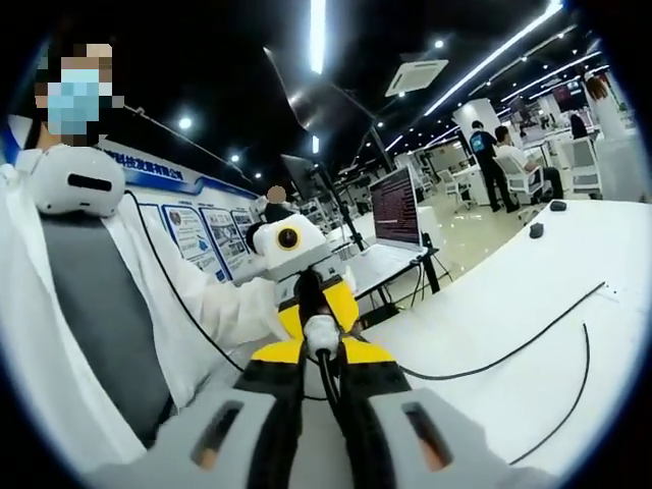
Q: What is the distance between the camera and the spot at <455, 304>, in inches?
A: 19.3 in
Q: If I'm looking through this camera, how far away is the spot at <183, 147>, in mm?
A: 2307 mm
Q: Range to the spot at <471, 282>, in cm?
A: 53.5 cm
